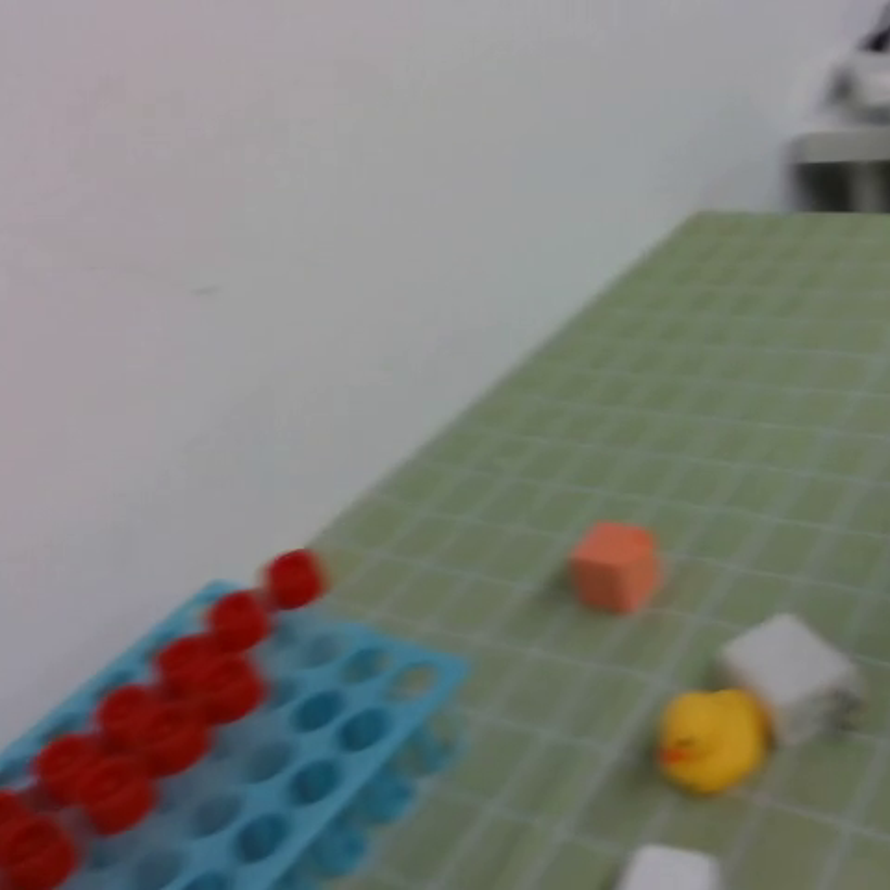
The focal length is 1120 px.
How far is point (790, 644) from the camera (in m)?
0.547
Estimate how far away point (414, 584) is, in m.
0.699
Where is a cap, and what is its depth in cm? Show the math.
Location: (297, 583)
Opposite edges: (267, 593), (322, 565)
Span in the image = sqrt((322 - 267)^2 + (593 - 565)^2) = 62 px
Real span ≈ 2.9 cm
Distance = focal length * real span / span in the image = 1120 * 2.9 / 62 = 52.4 cm
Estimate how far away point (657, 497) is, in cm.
72.4
